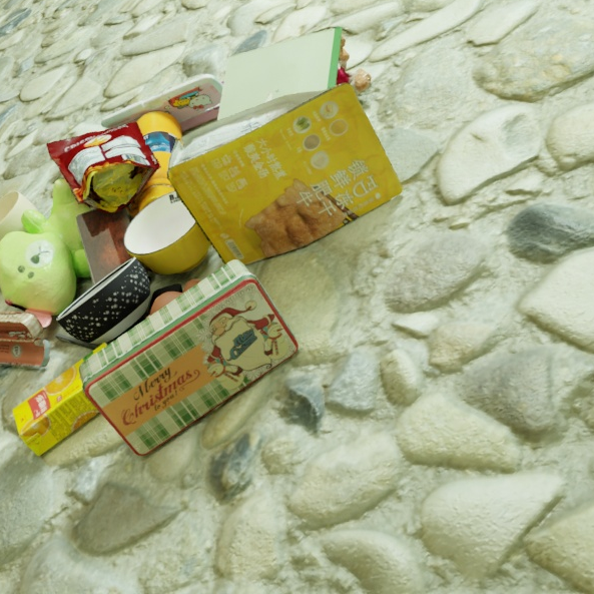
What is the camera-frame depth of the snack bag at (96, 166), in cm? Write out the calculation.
Opposite edges: (66, 182), (145, 142)
Actual span across the line of sight ~ 12.3 cm
Span in pixels = sqrt((145 - 66)**2 + (182 - 142)**2) = 89 px
Focal length ~ 920 px
Distance from the camera = focal length * actual span / span in pixels = 920 * 12.3 / 89 = 127.1 cm
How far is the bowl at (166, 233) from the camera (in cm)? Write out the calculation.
Opposite edges: (142, 209), (188, 271)
Actual span across the line of sight ~ 9.8 cm
Span in pixels = sqrt((188 - 142)**2 + (271 - 209)**2) = 77 px
Distance from the camera = focal length * actual span / span in pixels = 920 * 9.8 / 77 = 117.1 cm
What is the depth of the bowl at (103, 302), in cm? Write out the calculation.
Opposite edges: (58, 337), (148, 270)
Actual span across the line of sight ~ 13.5 cm
Span in pixels = sqrt((148 - 58)**2 + (337 - 270)**2) = 112 px
Distance from the camera = focal length * actual span / span in pixels = 920 * 13.5 / 112 = 110.9 cm
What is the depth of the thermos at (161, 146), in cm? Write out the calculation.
Opposite edges: (145, 113), (135, 216)
Actual span across the line of sight ~ 14.7 cm
Span in pixels = sqrt((145 - 135)**2 + (216 - 113)**2) = 103 px
Distance from the camera = focal length * actual span / span in pixels = 920 * 14.7 / 103 = 131.3 cm
